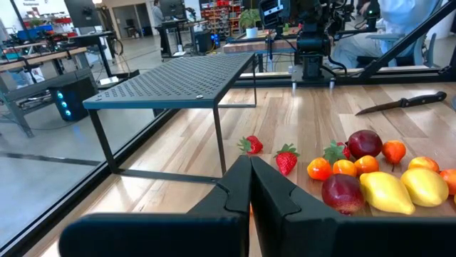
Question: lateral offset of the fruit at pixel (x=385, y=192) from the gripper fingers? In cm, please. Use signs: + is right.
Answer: 17.3

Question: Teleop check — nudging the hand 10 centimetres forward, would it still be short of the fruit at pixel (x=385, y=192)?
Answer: Yes.

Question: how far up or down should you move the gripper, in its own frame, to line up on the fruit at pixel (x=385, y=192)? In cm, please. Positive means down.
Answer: 10.4

